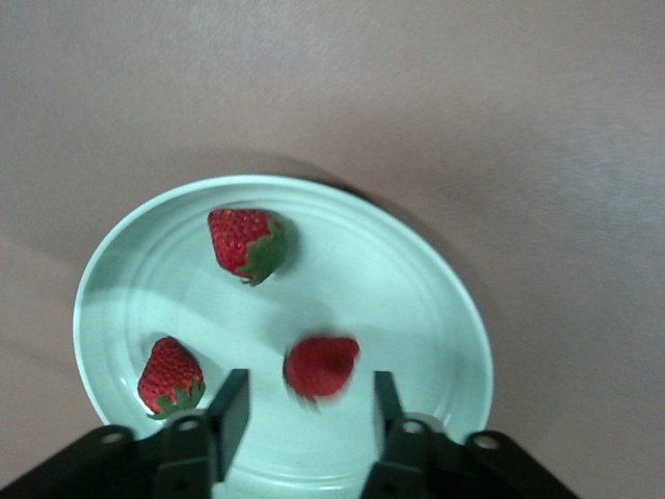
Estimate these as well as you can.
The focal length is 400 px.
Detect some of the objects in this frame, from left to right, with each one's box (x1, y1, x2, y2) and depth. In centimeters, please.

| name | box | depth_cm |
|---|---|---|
| light green plate | [74, 176, 493, 499] | 18.6 |
| red strawberry | [138, 337, 206, 419] | 19.8 |
| red strawberry | [208, 209, 288, 286] | 16.1 |
| red strawberry | [284, 335, 360, 402] | 18.7 |

